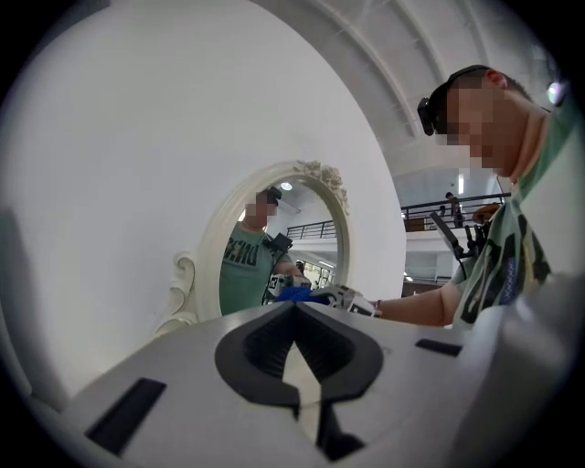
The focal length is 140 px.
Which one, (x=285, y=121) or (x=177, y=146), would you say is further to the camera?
(x=285, y=121)

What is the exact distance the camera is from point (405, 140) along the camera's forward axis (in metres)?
3.379

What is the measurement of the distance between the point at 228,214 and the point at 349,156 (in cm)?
69.9

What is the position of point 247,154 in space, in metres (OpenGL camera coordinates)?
(-0.123, 0.211, -0.329)

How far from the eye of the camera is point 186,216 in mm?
246

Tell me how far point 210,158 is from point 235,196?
0.116m

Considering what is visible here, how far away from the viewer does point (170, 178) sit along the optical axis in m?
0.226

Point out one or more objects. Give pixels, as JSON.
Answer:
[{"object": "mirror", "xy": [302, 233]}]

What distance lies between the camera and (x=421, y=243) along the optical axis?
115.40 inches

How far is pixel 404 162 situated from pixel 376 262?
5366 mm

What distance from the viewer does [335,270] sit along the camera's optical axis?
1.855ft

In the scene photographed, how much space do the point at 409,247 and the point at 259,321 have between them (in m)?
4.503

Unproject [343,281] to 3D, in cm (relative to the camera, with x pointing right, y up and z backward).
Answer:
(20.4, -19.8, -53.3)

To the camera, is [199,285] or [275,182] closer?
[199,285]

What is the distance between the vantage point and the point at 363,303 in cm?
27.7

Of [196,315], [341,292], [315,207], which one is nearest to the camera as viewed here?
[196,315]

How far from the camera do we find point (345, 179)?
23.75 inches

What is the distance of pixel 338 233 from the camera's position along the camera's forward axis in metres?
0.565
